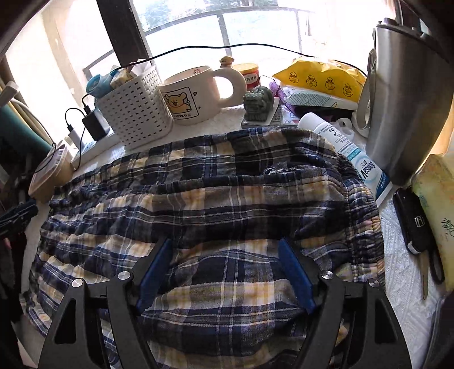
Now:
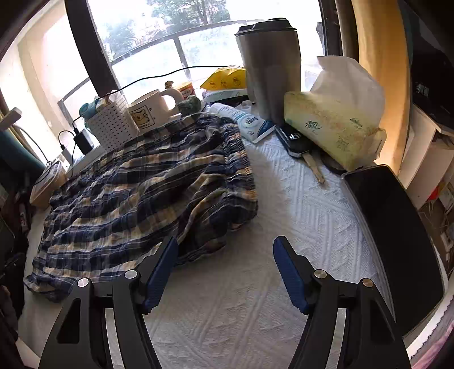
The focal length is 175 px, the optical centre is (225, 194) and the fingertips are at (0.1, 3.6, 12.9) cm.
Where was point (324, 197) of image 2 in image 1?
[419, 315]
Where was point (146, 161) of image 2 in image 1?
[181, 204]
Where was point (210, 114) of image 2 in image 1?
[321, 143]
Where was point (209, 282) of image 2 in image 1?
out of view
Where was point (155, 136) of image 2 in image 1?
[206, 150]
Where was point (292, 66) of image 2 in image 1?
[439, 115]
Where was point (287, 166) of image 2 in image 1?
[403, 266]
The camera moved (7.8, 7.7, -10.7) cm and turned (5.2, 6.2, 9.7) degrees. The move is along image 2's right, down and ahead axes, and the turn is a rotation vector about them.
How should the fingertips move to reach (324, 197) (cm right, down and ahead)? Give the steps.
Match in image 1: (419, 315)
Lens distortion: too large to triangulate
Estimated depth ≈ 15.8 cm
Right of the camera ≈ 10.1 cm
Down from the camera ≈ 0.3 cm
Offset = (right, down, depth) − fingertips = (10.1, 0.3, 15.8) − (0.1, 3.6, 12.9) = (10.0, -3.3, 2.9) cm
Between the fingers? no
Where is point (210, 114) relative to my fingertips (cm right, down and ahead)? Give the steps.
Match in image 1: (321, 143)
Lens distortion: too large to triangulate
Estimated depth ≈ 22.0 cm
Right of the camera ≈ -2.0 cm
Down from the camera ≈ -10.8 cm
Offset = (right, down, depth) − fingertips = (-2.0, -10.8, 22.0) − (0.1, 3.6, 12.9) = (-2.1, -14.4, 9.1) cm
Between the fingers? no
